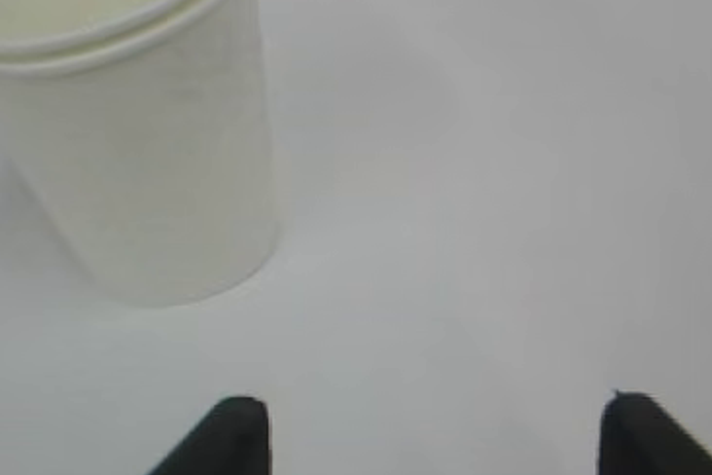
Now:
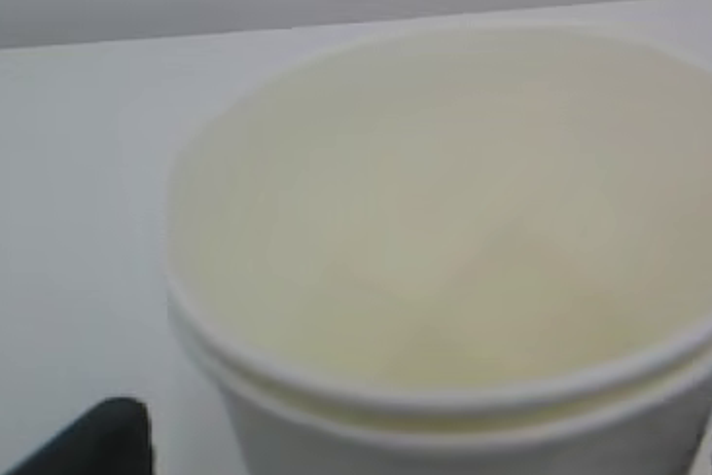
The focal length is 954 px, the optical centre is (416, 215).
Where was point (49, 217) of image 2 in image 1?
out of view
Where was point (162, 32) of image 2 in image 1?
out of view
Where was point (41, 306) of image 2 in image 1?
out of view
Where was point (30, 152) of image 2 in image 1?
out of view
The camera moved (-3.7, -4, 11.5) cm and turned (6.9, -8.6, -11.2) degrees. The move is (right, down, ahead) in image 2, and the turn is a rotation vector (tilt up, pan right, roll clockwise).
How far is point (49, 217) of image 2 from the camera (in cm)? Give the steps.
Same point in image 1: out of view, so can't triangulate
Depth by eye: about 23.4 cm
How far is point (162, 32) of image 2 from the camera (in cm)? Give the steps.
Same point in image 1: out of view, so can't triangulate
Depth by eye: about 34.7 cm
